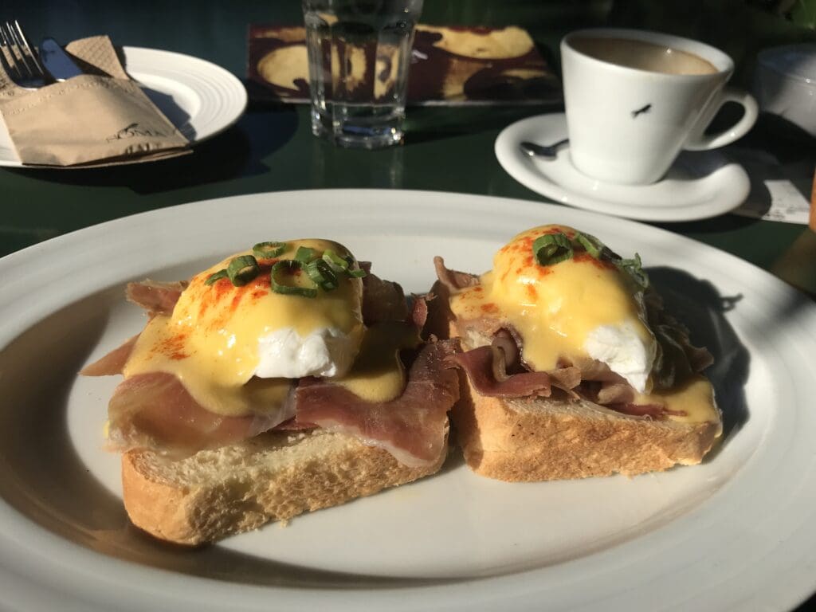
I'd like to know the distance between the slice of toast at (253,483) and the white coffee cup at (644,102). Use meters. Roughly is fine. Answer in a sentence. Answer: The estimated distance from the white coffee cup at (644,102) to the slice of toast at (253,483) is 0.28 m.
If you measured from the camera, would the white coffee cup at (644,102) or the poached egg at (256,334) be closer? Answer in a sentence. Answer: Comparing the white coffee cup at (644,102) with the poached egg at (256,334), the nearer to the camera is the poached egg.
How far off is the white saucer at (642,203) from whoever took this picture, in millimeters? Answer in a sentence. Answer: In this image, the depth of the white saucer at (642,203) is roughly 467 mm.
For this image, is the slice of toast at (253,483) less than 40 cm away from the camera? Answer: Yes.
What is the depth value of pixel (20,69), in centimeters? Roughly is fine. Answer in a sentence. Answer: Seen from the camera, pixel (20,69) lies at a depth of 50 cm.
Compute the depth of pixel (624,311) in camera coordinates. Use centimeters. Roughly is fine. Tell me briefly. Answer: The range from the camera to pixel (624,311) is 32 cm.
